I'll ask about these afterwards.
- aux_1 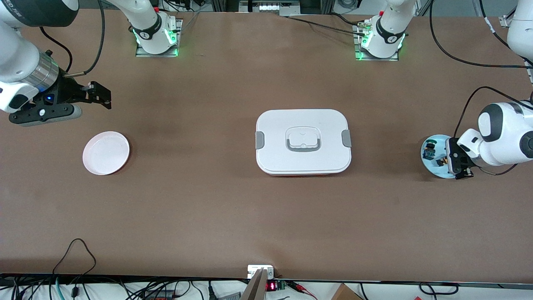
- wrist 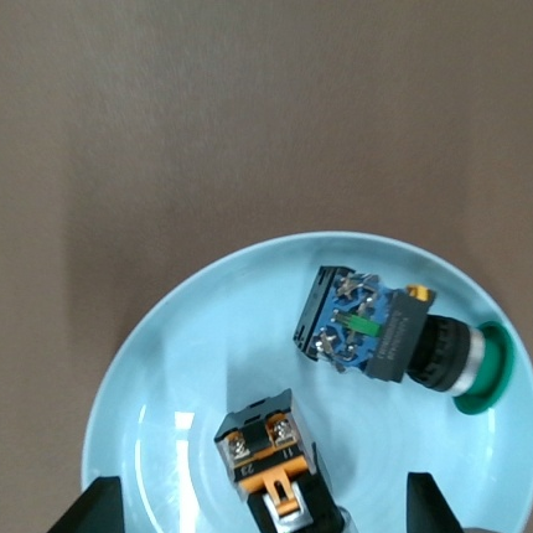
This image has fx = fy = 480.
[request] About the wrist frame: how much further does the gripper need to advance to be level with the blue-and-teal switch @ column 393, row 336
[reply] 0.4 in.
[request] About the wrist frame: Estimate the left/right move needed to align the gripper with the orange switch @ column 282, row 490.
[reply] Right 0.2 in.
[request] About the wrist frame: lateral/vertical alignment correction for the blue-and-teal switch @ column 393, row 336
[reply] Right 1.7 in, up 2.0 in.
